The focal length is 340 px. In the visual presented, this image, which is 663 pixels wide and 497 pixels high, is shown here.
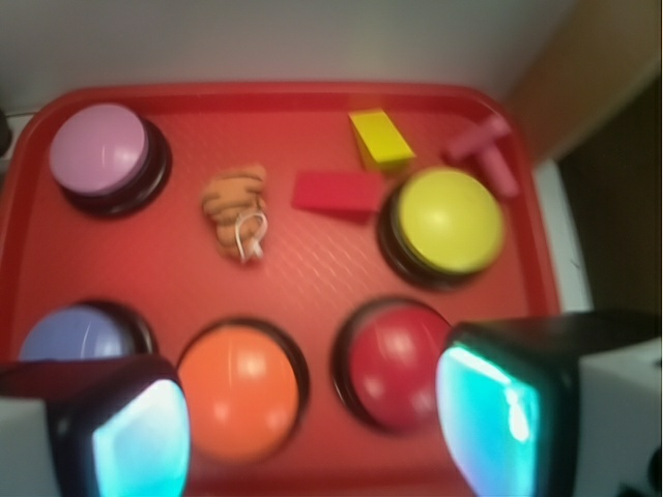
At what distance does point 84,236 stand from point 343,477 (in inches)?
9.35

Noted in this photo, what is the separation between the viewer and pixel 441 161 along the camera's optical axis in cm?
26.0

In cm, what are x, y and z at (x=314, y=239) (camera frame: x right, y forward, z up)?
(0.0, 24.1, 1.0)

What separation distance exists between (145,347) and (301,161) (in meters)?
0.17

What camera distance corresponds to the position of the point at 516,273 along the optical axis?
9.56 inches

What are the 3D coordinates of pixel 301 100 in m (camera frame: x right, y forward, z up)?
(-0.010, 0.260, 0.117)

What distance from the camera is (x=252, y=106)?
26.2 cm

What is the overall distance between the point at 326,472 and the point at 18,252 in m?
0.26

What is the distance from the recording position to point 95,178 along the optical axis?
219mm

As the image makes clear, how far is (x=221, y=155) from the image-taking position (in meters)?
0.26

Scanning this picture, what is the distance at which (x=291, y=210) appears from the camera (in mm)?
246

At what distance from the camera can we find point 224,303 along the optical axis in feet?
0.75

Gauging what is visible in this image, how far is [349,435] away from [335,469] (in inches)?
0.86

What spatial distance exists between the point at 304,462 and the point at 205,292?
124 mm

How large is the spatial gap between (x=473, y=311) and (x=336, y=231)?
0.11 meters

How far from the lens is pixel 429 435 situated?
0.21 meters

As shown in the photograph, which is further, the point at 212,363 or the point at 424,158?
the point at 424,158

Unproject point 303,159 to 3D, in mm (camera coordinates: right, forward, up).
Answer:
(-9, 257, 70)

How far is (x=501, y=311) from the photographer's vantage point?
23.5 centimetres
